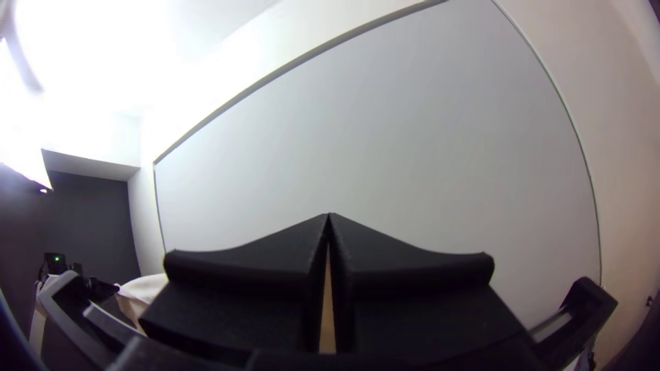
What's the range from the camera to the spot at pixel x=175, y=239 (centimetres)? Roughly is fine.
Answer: 95 centimetres.
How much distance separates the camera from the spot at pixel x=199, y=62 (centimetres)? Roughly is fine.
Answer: 109 centimetres.
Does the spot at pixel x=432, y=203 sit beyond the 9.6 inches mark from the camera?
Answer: Yes.
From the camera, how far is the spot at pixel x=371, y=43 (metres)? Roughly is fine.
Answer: 0.73 metres.
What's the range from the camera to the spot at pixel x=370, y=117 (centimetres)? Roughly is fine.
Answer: 69 centimetres.
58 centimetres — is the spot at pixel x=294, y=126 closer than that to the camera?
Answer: No.
